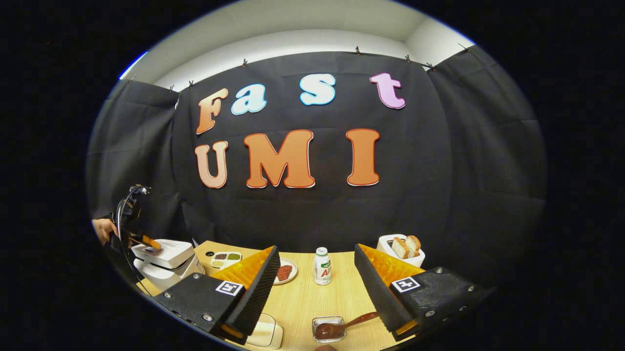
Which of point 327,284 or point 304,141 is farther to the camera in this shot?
point 304,141

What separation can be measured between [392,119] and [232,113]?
33.83 inches

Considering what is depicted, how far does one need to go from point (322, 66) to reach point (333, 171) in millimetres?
679

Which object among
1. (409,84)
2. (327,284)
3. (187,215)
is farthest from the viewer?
(187,215)

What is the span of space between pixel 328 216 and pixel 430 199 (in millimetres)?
570

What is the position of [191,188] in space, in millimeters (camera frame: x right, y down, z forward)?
(-817, 75, 808)

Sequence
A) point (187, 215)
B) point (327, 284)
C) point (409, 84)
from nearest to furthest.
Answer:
point (327, 284)
point (409, 84)
point (187, 215)

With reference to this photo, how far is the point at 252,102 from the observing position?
703 millimetres

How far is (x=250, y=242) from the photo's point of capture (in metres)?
0.802

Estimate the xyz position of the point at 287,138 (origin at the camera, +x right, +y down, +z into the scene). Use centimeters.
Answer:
(-12.3, -21.6, 70.5)

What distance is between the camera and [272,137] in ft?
2.346

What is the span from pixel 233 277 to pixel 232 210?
824 mm

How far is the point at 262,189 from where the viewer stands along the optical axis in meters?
0.751

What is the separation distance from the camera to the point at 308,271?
1.817 feet

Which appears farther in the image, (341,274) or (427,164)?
(427,164)

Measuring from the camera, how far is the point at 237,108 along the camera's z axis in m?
0.713

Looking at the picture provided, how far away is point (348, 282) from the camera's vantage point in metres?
0.448

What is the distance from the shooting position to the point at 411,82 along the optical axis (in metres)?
0.626

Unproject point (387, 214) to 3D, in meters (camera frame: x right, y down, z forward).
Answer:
(0.374, 0.205, 0.710)

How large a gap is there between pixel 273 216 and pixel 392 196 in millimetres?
615

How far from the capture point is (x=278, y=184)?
73.5cm

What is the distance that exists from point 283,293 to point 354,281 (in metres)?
0.266

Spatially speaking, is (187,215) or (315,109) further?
(187,215)
